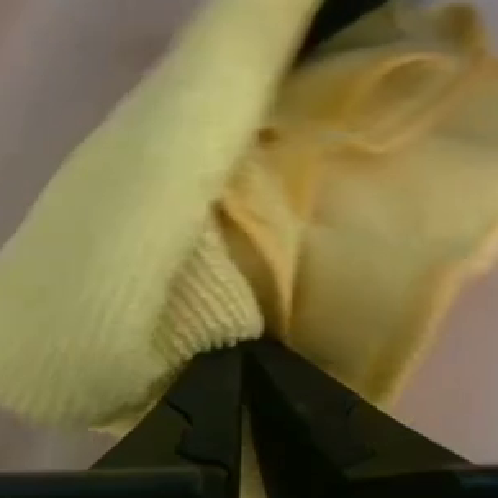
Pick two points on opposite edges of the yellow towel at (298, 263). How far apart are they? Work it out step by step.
Physical span ≈ 7.3 cm
Edges: (108, 119), (418, 353)
Span in pixels = √((418 − 108)² + (353 − 119)²) = 388 px
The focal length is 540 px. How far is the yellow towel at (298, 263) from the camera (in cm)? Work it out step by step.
Distance = focal length × physical span / span in pixels = 540 × 7.3 / 388 = 10.2 cm
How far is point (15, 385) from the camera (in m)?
0.086
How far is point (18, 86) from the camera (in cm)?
11.0
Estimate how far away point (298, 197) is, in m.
0.104
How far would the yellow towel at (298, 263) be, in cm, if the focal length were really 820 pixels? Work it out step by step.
Distance = focal length × physical span / span in pixels = 820 × 7.3 / 388 = 15.4 cm
